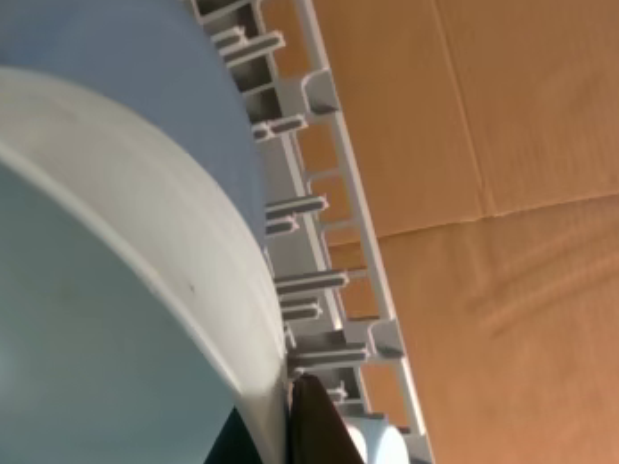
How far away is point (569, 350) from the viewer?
0.517 meters

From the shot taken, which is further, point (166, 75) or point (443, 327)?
point (443, 327)

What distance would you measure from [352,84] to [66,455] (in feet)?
1.402

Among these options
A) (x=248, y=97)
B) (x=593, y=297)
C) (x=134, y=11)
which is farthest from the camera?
(x=593, y=297)

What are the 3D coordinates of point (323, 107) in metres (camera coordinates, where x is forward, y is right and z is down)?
(0.414, 0.009, -0.089)

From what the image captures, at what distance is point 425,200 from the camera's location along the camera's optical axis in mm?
519

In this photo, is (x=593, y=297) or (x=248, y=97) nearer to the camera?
(x=248, y=97)

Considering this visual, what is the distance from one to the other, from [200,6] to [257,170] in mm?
194

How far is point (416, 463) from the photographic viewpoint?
1.512ft

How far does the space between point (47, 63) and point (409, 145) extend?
14.70 inches

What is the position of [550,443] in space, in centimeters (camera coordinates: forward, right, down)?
(55.2, 22.0, 19.4)

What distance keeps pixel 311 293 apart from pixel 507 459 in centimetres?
29.9

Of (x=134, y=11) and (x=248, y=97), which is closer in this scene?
(x=134, y=11)

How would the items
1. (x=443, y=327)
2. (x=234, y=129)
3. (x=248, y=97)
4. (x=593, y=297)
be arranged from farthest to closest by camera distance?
1. (x=443, y=327)
2. (x=593, y=297)
3. (x=248, y=97)
4. (x=234, y=129)

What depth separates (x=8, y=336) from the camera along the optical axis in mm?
126

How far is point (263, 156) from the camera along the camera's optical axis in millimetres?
411

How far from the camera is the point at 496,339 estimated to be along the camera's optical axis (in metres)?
0.538

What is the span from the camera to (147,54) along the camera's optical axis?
0.219m

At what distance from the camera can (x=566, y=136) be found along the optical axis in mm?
462

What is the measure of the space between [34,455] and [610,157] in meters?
0.451

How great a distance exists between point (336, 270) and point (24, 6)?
0.900 feet

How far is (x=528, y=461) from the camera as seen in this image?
56.4 centimetres

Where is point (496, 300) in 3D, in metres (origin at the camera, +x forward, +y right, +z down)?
(0.526, 0.164, 0.060)
